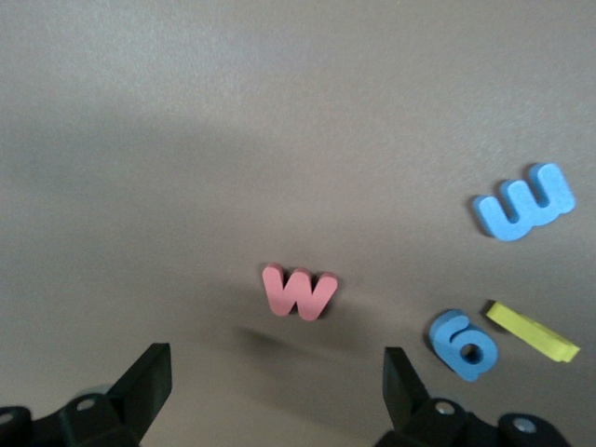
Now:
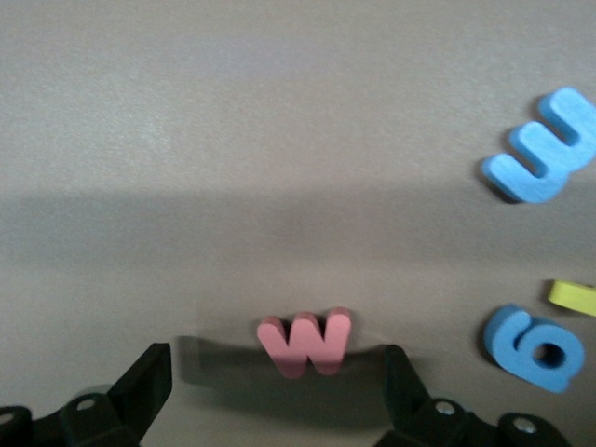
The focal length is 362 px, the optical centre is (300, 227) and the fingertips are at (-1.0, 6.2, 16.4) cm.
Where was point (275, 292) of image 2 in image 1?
[285, 246]
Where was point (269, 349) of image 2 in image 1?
[267, 287]
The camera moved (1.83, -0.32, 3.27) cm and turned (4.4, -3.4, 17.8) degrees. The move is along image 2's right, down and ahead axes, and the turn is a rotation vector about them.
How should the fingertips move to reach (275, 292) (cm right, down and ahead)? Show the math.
Match in image 1: (285, 246)
Lens distortion: small
Without the rotation = (285, 246) rotated by (-4.4, 3.4, -17.8) degrees = (317, 274)
Parallax in x = 317 − 275 = 42 px
Pixels from centre = 317 − 300 = 17 px
Depth = (focal length × move right − pixels from centre × move ahead) ÷ parallax = (362 × 1.83 − 17 × 3.27) ÷ 42 = (662.46 − 55.59) ÷ 42 = 606.87 ÷ 42 = 14.4 cm
Right of the camera = (x − centre x) × depth ÷ focal length = (275 − 300) × 14.4 ÷ 362 = -1.0 cm
Down from the camera = (y − centre y) × depth ÷ focal length = (292 − 227) × 14.4 ÷ 362 = 2.6 cm
Offset = (right, down, depth) − fingertips = (-1.0, 2.6, 14.4) − (-1.0, 6.2, 16.4) = (0.0, -3.6, -2.0) cm
Would the fingertips close on that exact spot? no
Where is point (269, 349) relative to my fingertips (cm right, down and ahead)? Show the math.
Match in image 1: (267, 287)
Lens distortion: small
Without the rotation = (267, 287) rotated by (-4.4, 3.4, -17.8) degrees = (312, 319)
Parallax in x = 312 − 269 = 43 px
Pixels from centre = 312 − 300 = 12 px
Depth = (focal length × move right − pixels from centre × move ahead) ÷ parallax = (362 × 1.83 − 12 × 3.27) ÷ 43 = (662.46 − 39.24) ÷ 43 = 623.22 ÷ 43 = 14.5 cm
Right of the camera = (x − centre x) × depth ÷ focal length = (269 − 300) × 14.5 ÷ 362 = -1.2 cm
Down from the camera = (y − centre y) × depth ÷ focal length = (349 − 227) × 14.5 ÷ 362 = 4.9 cm
Offset = (right, down, depth) − fingertips = (-1.2, 4.9, 14.5) − (-1.0, 6.2, 16.4) = (-0.2, -1.3, -1.9) cm
Would the fingertips close on that exact spot? maybe
